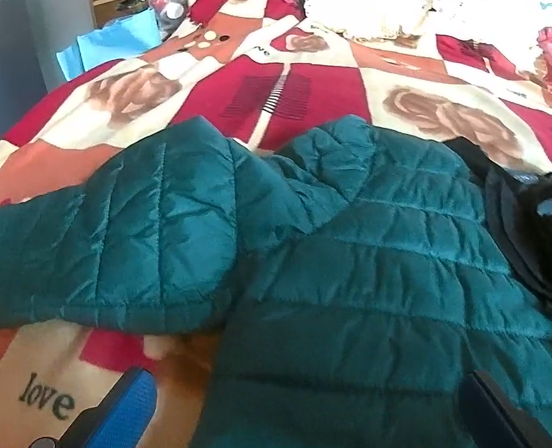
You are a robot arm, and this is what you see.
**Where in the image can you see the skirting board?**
There isn't a skirting board in this view.

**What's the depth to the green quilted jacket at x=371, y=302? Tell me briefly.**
The green quilted jacket at x=371, y=302 appears at a camera distance of 0.194 meters.

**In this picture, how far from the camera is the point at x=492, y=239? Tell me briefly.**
The point at x=492, y=239 has a depth from the camera of 0.236 meters.

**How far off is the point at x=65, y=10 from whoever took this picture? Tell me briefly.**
The z-distance from the camera to the point at x=65, y=10 is 1.285 meters.

